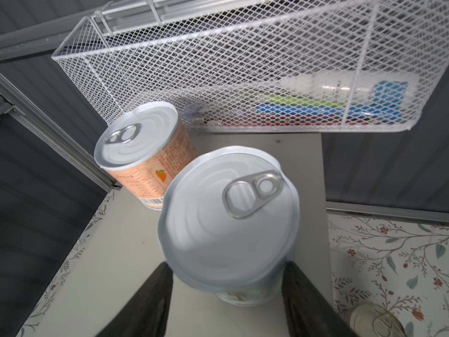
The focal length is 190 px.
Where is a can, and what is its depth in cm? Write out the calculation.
Position in the image: (143, 151)
Endpoints: (121, 183), (178, 117)
Size in pixels = sqrt((178 - 121)**2 + (183 - 117)**2) = 87 px
Physical size ~ 6.7 cm
Depth = focal length * physical size / size in pixels = 190 * 6.7 / 87 = 14.6 cm
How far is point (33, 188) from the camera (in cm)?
56.2
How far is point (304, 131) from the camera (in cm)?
20.1
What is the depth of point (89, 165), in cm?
69.4
